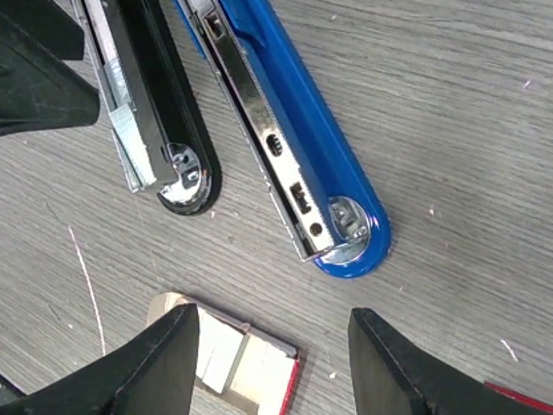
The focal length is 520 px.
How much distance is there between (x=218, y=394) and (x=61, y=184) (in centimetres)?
15.1

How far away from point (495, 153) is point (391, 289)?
67mm

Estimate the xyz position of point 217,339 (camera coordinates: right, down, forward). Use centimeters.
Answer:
(-2.9, 6.5, 25.3)

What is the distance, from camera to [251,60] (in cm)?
21.2

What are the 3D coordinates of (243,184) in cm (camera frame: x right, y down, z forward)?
(-1.5, -1.0, 24.7)

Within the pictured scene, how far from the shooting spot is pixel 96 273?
297mm

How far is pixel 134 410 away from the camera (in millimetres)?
83

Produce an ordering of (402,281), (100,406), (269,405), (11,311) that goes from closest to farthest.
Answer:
(100,406) < (402,281) < (269,405) < (11,311)

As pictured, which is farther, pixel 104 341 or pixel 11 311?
pixel 11 311

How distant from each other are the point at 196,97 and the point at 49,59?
0.286ft

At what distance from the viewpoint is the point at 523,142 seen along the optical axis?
191mm

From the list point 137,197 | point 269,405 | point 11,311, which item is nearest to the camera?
point 269,405

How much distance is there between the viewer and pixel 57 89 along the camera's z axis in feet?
0.60

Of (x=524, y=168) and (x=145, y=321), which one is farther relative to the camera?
(x=145, y=321)

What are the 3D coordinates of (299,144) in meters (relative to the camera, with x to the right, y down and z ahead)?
(0.009, -0.025, 0.211)

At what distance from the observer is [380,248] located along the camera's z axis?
8.28 inches

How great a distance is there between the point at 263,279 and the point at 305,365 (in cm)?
4.4

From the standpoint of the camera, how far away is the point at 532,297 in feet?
0.63

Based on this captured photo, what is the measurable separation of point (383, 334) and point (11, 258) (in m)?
0.29

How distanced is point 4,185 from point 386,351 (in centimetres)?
29.9

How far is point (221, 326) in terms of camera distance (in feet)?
0.82

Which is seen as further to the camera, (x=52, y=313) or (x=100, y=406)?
(x=52, y=313)

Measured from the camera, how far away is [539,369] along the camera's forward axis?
0.628 ft
